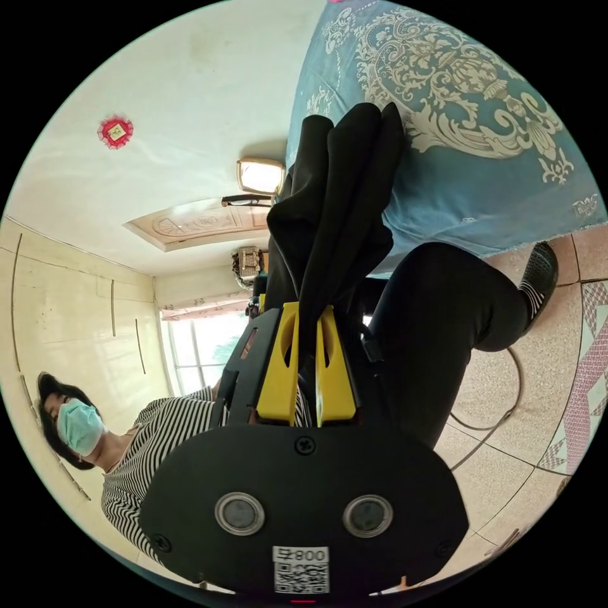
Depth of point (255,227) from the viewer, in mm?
about 2219 mm
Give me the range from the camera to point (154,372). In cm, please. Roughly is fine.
about 258 cm
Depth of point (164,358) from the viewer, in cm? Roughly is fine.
about 296 cm
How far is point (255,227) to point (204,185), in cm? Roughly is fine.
about 113 cm
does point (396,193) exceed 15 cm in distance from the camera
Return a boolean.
true
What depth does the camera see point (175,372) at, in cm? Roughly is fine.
about 322 cm
